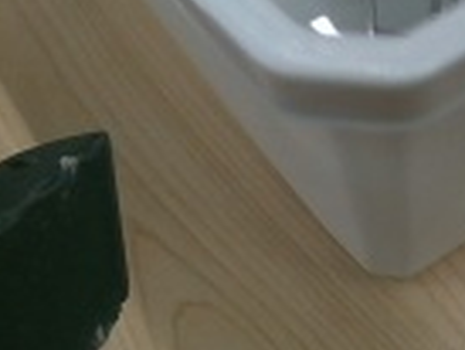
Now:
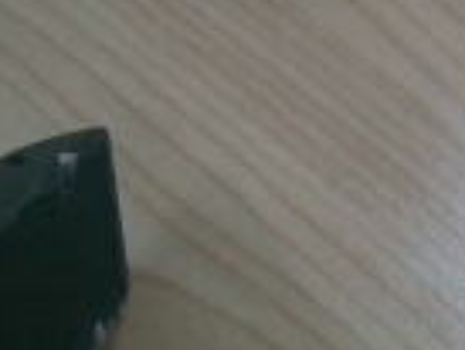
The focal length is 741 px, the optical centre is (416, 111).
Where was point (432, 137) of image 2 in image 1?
out of view
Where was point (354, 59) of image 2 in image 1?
[430, 333]
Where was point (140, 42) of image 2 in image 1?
[314, 311]
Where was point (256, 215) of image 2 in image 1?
out of view
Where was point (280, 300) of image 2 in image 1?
out of view
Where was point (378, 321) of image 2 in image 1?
out of view
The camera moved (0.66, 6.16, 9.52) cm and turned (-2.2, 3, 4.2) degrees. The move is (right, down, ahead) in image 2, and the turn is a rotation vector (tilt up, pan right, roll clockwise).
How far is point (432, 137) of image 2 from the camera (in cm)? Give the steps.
Same point in image 1: out of view, so can't triangulate
Estimated depth ≈ 10.6 cm
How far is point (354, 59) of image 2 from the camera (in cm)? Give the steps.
Same point in image 1: (430, 333)
Lens distortion: small
Corrected for the turn = (430, 333) rotated by (2.2, -3, -4.2) degrees = (406, 302)
Parallax in y = 302 - 59 = 243 px
Pixels from centre = 302 - 111 = 191 px
Depth = (focal length · move down - pixels from centre · move ahead) / parallax = (741 · 6.16 - 191 · 9.52) / 243 = (4564.56 - 1818.32) / 243 = 2746.24 / 243 = 11.3 cm
